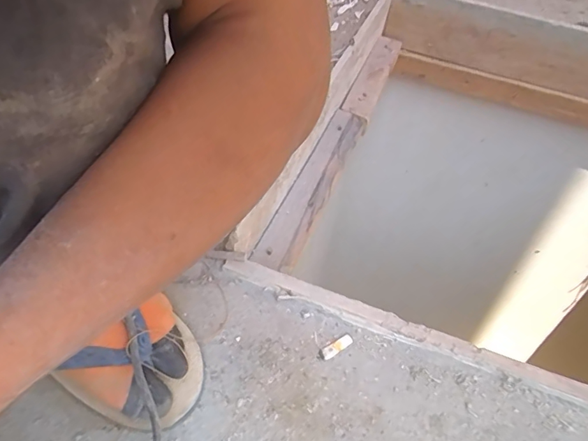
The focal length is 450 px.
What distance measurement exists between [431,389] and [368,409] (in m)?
0.069

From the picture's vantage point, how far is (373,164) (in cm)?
141.8

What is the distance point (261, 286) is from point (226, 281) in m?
0.038

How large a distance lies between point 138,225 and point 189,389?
0.274m

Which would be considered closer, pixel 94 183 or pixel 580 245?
pixel 94 183

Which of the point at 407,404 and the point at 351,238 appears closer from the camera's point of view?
the point at 407,404

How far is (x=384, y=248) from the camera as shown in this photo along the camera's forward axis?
1.650m

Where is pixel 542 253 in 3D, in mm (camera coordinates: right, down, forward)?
(748, 99, 1358)

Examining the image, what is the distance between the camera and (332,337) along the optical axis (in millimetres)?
472

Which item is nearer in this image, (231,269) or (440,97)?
(231,269)

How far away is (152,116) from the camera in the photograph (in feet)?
0.598

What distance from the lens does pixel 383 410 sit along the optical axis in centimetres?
42.9

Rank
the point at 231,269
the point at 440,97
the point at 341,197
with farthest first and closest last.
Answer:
the point at 341,197
the point at 440,97
the point at 231,269

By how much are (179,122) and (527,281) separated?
1.501 m

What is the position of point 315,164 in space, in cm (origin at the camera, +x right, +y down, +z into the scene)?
(3.4, -8.9, 71.1)

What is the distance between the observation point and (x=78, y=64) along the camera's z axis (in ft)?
0.421

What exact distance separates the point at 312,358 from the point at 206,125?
13.01 inches

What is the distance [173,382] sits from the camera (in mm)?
411

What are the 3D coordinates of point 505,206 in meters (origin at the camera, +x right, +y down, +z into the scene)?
(0.624, -0.042, 1.331)

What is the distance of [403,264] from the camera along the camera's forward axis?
1.648 metres

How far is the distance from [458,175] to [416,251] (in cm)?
36.7

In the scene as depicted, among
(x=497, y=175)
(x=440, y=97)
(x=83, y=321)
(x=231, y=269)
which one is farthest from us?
(x=497, y=175)

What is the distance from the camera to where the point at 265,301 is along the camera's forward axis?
0.491m
